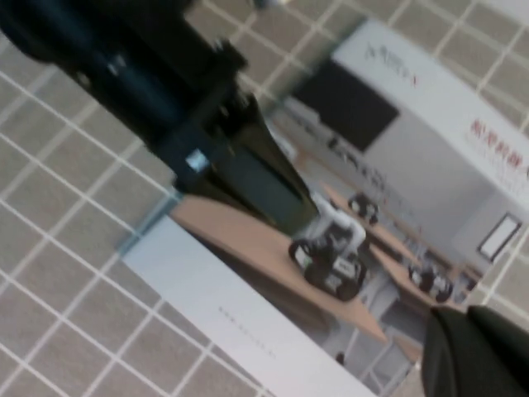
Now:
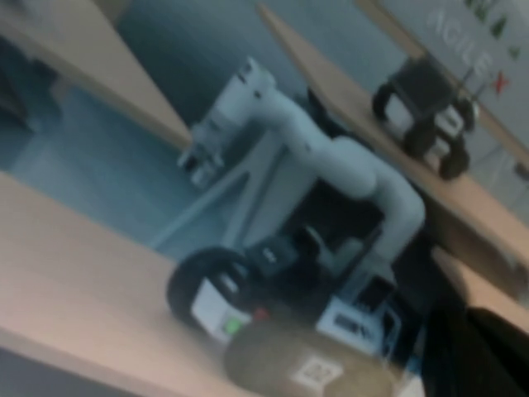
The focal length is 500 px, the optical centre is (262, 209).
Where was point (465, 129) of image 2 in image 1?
[375, 211]
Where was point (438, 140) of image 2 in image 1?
[368, 213]
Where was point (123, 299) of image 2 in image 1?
[276, 254]
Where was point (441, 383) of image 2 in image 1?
on the gripper
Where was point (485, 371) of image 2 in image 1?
on the gripper
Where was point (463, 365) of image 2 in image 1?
on the gripper
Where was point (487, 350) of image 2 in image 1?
on the gripper
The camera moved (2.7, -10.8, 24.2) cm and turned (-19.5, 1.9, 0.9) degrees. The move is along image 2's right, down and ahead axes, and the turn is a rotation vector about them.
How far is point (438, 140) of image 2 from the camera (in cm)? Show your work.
Same point in image 1: (368, 213)
Lens distortion: small
Without the rotation = (368, 213) rotated by (19.5, -1.9, -0.9) degrees = (355, 35)
Disparity in y = 35 - 140 = -105 px
Pixels from centre = 35 - 209 = -174 px
Depth = (focal length × move down - pixels from centre × move ahead) / disparity = (500 × (-10.8) - (-174) × 24.2) / (-105) = (-5400 - (-4210.8)) / (-105) = -1189.2 / (-105) = 11.3 cm
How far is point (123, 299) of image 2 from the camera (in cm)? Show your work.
Same point in image 1: (276, 254)
Lens distortion: small
Without the rotation = (276, 254) rotated by (19.5, -1.9, -0.9) degrees = (259, 81)
Disparity in y = 81 - 299 = -218 px
Pixels from centre = 81 - 209 = -128 px
Depth = (focal length × move down - pixels from centre × move ahead) / disparity = (500 × (-10.8) - (-128) × 24.2) / (-218) = (-5400 - (-3097.6)) / (-218) = -2302.4 / (-218) = 10.6 cm
